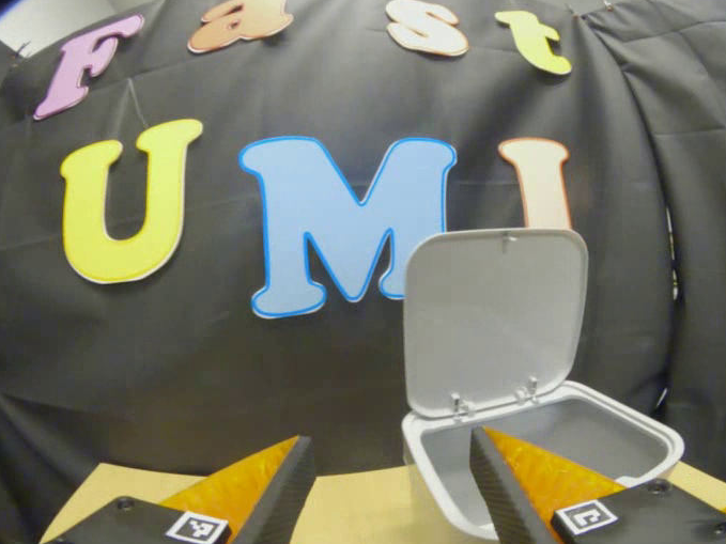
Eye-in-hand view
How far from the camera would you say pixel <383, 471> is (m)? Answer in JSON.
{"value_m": 0.546}
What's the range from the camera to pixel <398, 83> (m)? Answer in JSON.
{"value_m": 0.582}
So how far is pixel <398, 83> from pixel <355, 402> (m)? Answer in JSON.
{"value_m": 0.683}
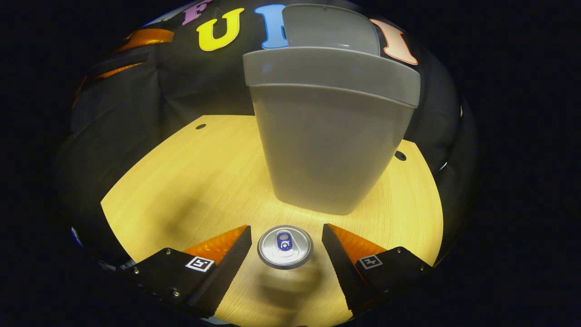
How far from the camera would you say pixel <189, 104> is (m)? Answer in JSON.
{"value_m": 0.592}
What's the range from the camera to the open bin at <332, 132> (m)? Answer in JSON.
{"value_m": 0.139}
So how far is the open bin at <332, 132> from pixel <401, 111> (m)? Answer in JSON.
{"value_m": 0.078}
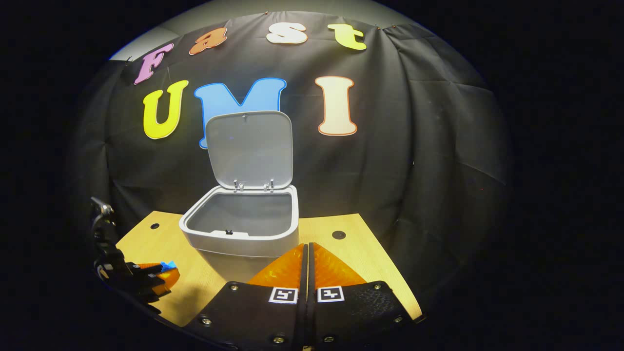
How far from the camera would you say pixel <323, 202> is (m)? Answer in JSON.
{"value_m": 0.697}
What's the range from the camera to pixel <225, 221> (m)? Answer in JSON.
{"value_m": 0.348}
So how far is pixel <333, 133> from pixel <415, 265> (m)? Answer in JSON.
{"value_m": 0.910}
